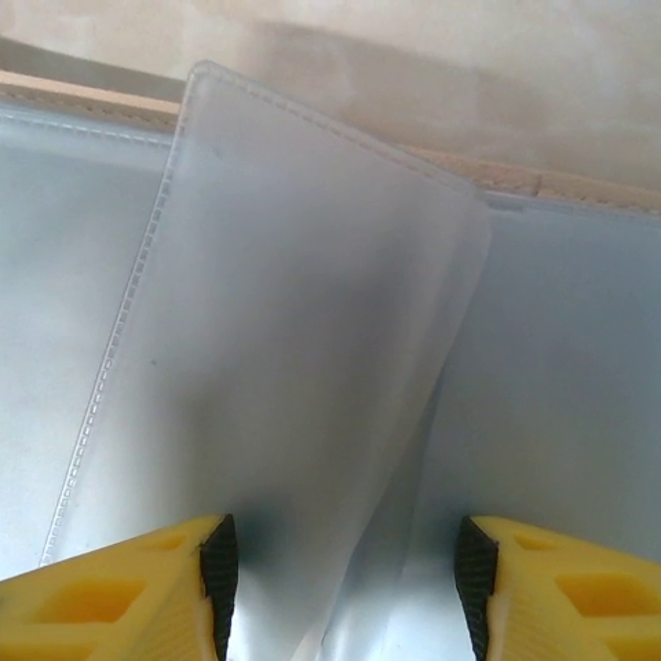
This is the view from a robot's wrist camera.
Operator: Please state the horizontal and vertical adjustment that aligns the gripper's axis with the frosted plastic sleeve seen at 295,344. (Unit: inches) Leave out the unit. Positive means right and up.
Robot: -0.4, 1.3
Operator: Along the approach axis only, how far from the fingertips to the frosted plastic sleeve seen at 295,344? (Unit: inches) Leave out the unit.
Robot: 0.3
